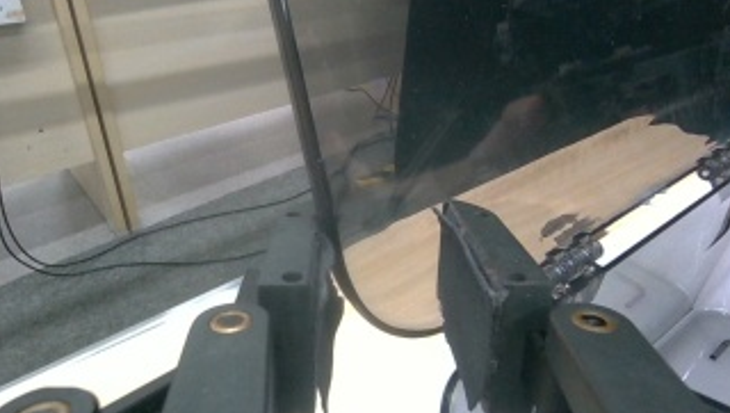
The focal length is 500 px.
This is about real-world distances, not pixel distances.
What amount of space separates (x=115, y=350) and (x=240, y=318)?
0.670ft

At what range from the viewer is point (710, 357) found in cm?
23.4

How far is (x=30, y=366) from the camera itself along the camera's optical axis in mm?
983

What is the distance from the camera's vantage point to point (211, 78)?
1294mm

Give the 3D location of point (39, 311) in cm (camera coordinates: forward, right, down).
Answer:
(109.8, -75.5, 24.4)

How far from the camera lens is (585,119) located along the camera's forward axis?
168 mm

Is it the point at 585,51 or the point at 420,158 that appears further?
the point at 585,51

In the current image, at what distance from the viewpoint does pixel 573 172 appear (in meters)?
0.168

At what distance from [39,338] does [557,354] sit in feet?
4.101

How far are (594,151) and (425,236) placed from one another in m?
0.084

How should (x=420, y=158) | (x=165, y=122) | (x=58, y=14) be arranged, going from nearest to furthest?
(x=420, y=158) → (x=58, y=14) → (x=165, y=122)

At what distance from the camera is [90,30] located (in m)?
1.044

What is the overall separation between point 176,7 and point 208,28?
0.313 ft

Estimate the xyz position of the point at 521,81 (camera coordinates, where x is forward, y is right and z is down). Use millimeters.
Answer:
(140, 43, -35)

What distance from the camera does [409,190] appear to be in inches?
4.50

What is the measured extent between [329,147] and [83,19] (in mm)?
1169

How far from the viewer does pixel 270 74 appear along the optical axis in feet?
4.619

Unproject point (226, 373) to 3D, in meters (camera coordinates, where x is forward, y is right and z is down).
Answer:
(0.059, -0.017, 0.020)

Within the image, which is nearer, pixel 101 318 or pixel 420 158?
pixel 420 158

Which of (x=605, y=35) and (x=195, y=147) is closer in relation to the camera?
(x=605, y=35)

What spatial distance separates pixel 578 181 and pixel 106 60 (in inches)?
46.72

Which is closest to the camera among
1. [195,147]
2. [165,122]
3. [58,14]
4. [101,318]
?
[58,14]

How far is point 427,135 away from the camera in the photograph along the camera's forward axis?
0.115 m
